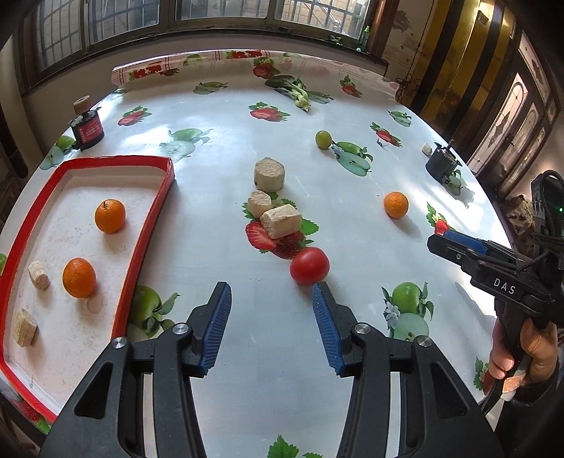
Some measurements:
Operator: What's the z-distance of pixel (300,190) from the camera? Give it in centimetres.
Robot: 25.5
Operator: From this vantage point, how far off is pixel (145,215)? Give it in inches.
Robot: 8.0
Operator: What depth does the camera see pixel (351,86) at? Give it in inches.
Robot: 21.2
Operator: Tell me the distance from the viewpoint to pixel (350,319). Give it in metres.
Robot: 0.084
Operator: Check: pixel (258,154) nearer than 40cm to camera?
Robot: yes
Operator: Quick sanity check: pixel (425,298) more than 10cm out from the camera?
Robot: yes
